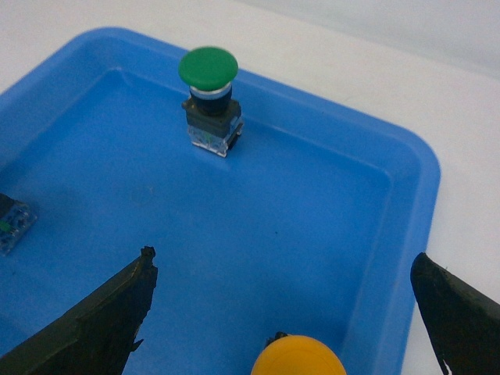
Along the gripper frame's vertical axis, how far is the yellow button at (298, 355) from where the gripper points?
Down 0.04m
